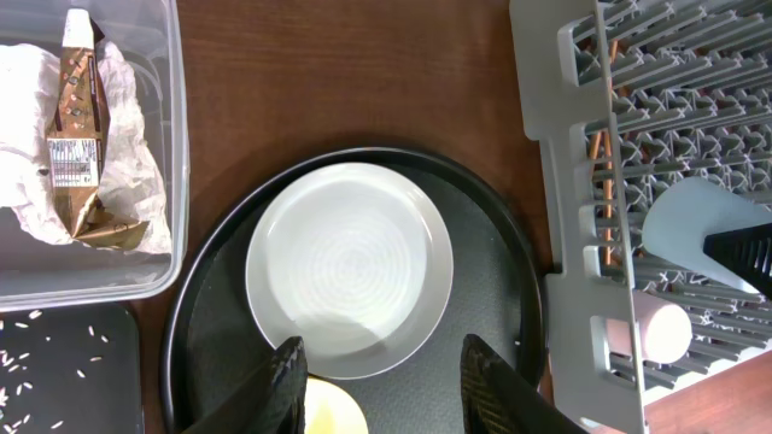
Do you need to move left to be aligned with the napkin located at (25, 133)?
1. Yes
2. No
1
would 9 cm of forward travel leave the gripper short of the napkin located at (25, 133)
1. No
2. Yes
2
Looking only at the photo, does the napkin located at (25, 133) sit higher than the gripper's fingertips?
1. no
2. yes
2
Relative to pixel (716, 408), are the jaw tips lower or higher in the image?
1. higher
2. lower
1
